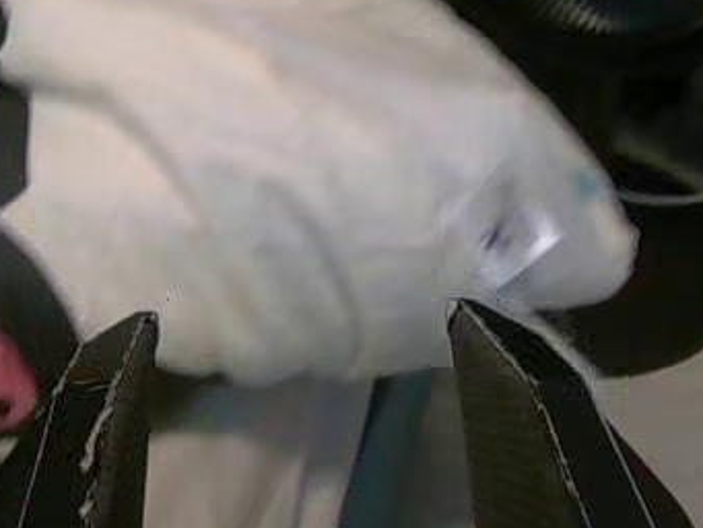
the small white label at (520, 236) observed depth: 13 inches
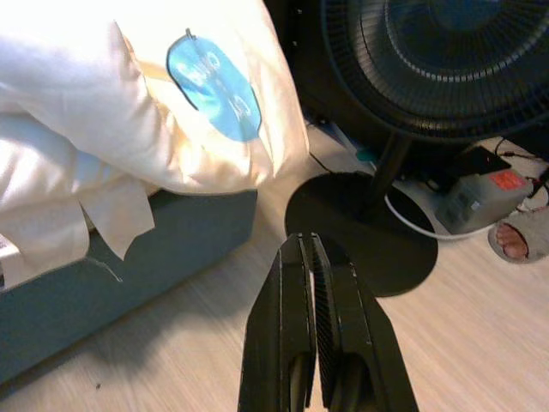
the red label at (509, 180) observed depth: 30 inches
